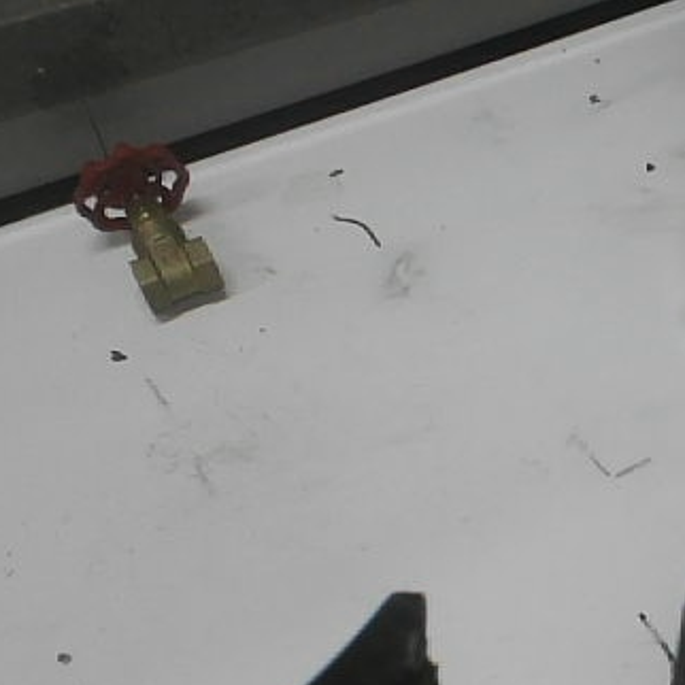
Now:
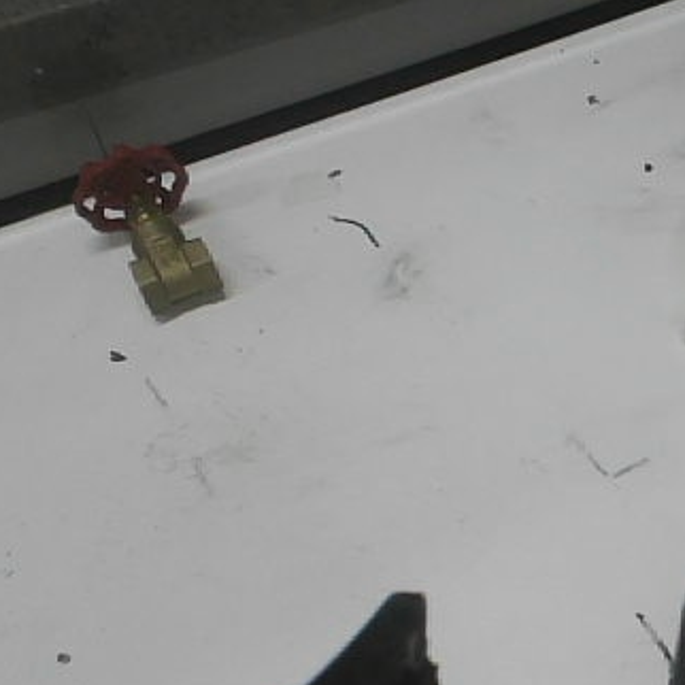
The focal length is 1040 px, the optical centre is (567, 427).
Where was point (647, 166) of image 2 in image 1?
[649, 166]
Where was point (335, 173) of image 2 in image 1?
[336, 172]
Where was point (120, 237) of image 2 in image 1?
[121, 236]
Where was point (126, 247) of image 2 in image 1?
[127, 247]
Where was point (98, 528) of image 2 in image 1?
[99, 528]
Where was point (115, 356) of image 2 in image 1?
[116, 355]
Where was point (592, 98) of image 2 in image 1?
[594, 98]
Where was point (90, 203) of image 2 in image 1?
[91, 202]
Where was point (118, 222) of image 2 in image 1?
[119, 221]
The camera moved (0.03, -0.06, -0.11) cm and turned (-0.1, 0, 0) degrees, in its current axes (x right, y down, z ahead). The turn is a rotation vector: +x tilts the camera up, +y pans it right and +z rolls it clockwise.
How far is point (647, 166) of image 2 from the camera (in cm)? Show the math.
Match in image 1: (649, 166)
Lens distortion: small
With the camera's turn undone = (649, 166) rotated by (0.1, 0, 0) degrees = (649, 164)
Shift in x = 649 - 647 = 2 px, too small to triangulate
Estimated depth ≈ 53.8 cm
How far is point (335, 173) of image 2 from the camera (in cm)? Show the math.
Match in image 1: (336, 172)
Lens distortion: small
With the camera's turn undone = (336, 172) rotated by (0.1, 0, 0) degrees = (336, 170)
Shift in y = 170 - 173 = -3 px, too small to triangulate
Estimated depth ≈ 53.6 cm
